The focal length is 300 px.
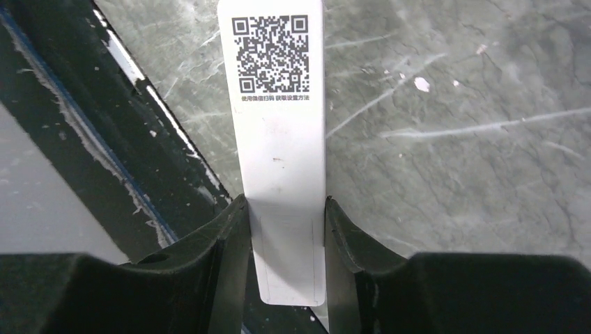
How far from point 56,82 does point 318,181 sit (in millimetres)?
201

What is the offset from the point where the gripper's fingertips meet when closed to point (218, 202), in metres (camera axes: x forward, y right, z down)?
(0.056, -0.050, 0.006)

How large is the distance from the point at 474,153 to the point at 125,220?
24.0 centimetres

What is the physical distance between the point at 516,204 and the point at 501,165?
2.3 centimetres

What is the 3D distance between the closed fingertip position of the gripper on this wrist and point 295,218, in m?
0.016

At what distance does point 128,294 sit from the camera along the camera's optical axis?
0.044 meters

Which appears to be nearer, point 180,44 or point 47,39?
point 180,44

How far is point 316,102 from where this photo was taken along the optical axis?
0.360 feet

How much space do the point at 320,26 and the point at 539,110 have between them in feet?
0.376

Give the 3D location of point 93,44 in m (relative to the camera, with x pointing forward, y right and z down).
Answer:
(0.189, -0.131, -0.076)

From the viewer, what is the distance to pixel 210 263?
7.3 cm

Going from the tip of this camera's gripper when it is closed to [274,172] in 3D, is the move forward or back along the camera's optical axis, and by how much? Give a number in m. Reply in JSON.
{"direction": "back", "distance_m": 0.025}

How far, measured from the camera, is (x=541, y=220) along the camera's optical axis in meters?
0.155

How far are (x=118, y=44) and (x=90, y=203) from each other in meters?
0.127

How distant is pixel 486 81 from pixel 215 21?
0.466 ft

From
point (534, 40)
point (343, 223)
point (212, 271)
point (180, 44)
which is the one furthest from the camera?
point (180, 44)

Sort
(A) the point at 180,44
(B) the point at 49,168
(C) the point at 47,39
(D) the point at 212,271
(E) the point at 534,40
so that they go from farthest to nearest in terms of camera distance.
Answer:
(B) the point at 49,168, (C) the point at 47,39, (A) the point at 180,44, (E) the point at 534,40, (D) the point at 212,271

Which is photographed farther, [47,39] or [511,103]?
[47,39]

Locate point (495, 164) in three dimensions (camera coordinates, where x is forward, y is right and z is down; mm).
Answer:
(152, 98, 0)

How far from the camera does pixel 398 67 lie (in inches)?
5.86

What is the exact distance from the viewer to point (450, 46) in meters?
0.140

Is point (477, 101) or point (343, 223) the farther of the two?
point (477, 101)

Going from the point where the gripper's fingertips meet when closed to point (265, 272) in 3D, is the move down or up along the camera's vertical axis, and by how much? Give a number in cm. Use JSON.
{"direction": "down", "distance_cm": 3.4}

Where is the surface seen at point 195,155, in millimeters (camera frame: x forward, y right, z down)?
(198, -69, -7)

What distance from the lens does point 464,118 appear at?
0.488 ft

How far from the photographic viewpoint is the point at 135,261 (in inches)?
9.55

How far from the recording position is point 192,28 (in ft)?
0.557
